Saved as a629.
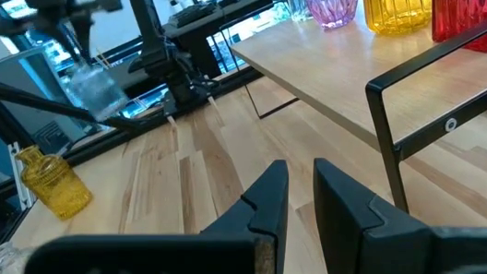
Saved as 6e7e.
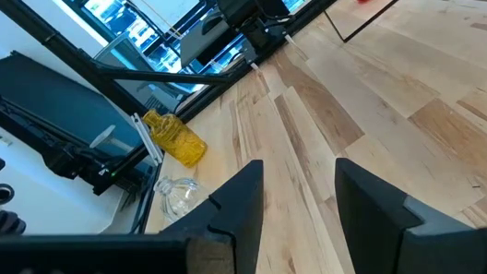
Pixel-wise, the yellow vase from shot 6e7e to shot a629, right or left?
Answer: left
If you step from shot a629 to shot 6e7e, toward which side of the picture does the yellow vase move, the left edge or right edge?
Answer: right edge
